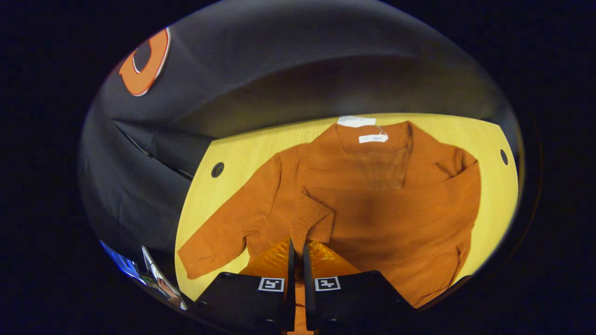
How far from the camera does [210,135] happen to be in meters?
0.450

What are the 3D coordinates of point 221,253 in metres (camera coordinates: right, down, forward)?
(-0.172, 0.208, 0.251)

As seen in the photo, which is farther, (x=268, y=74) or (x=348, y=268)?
(x=268, y=74)

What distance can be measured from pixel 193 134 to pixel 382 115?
59.3 centimetres

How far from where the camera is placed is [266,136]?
0.400 m

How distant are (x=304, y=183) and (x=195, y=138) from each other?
1.562ft

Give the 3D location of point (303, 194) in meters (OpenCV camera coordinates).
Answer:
(0.008, 0.045, 0.247)

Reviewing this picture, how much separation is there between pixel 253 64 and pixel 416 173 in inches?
13.55

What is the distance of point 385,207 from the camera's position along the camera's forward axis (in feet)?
0.629

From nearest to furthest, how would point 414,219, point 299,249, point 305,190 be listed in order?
point 299,249 → point 414,219 → point 305,190

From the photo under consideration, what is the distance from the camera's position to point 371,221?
18.7 centimetres

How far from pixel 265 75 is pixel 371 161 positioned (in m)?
0.256

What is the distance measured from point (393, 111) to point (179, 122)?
59.9 cm

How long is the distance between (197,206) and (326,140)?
43.0 centimetres

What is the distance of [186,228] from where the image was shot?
35.1cm

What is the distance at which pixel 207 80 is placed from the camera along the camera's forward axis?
199 millimetres

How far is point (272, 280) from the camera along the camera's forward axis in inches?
2.45

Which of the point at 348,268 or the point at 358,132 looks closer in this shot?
the point at 348,268

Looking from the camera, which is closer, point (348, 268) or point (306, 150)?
point (348, 268)

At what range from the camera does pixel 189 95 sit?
230mm

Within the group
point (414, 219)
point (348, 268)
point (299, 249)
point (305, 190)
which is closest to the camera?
point (348, 268)

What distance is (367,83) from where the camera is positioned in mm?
206

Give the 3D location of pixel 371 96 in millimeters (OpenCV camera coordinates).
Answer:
(146, -171, 241)
